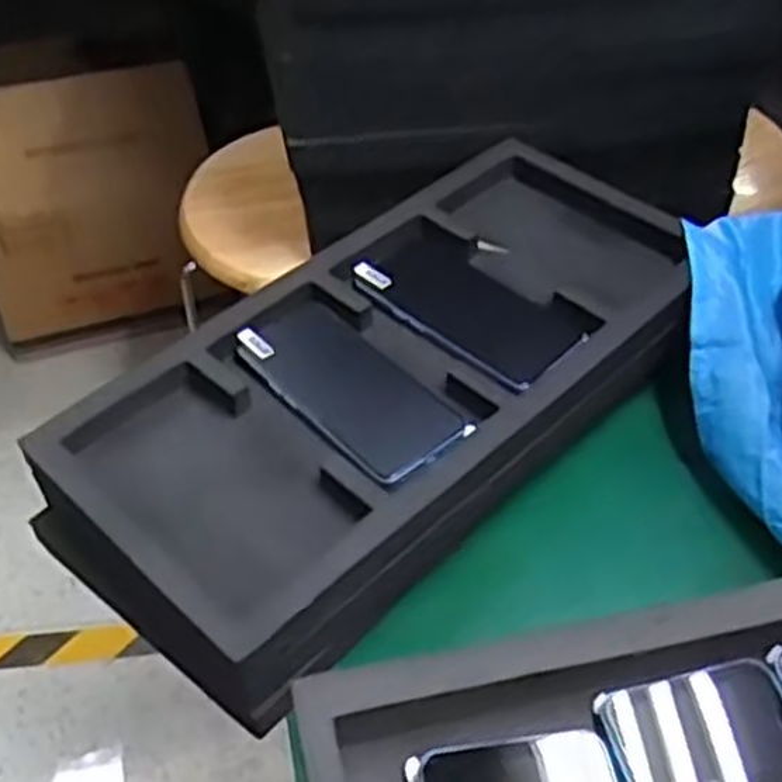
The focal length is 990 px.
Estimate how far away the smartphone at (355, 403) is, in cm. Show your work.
Edges: (262, 320), (431, 461)
Real span parallel to the image plane ≈ 15.3 cm
Span in pixels = sqrt((431 - 262)^2 + (461 - 320)^2) = 220 px
Distance from the camera = focal length * real span / span in pixels = 990 * 15.3 / 220 = 68.8 cm
